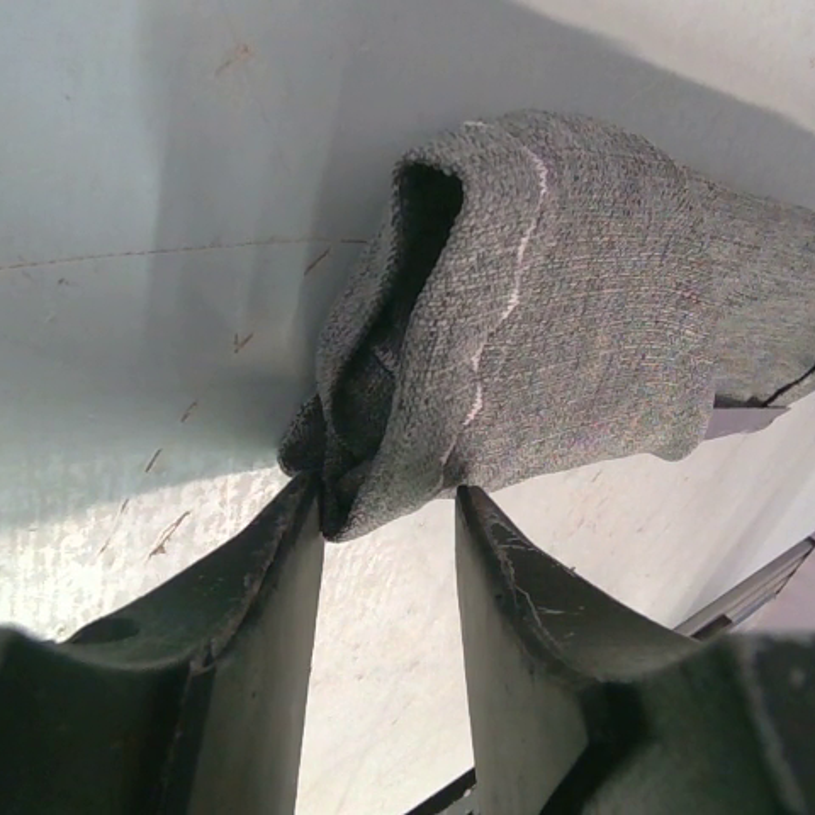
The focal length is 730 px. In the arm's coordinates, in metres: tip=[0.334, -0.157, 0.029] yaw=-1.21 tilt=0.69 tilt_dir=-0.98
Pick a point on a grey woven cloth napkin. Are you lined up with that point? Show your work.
Grey woven cloth napkin: at (591, 296)
Where the gripper would land, going straight down: (331, 440)
Offset right in the picture: about 0.040 m
Offset up in the picture: about 0.038 m
Picture right, in the arm's axes = (cos(yaw), sin(yaw)) = (cos(-1.21), sin(-1.21)) = (0.353, -0.936)
Picture up, in the arm's axes = (-sin(yaw), cos(yaw)) = (0.936, 0.353)
Move = offset right * picture right + offset up * picture up = 0.040 * (0.353, -0.936) + 0.038 * (0.936, 0.353) = (0.050, -0.024) m
Goal = tip + move = (0.334, -0.157) + (0.050, -0.024) = (0.384, -0.181) m
Distance to move = sqrt(0.050^2 + (-0.024)^2) = 0.055 m
Lined up (within 0.02 m)? 0.055 >= 0.02, so no
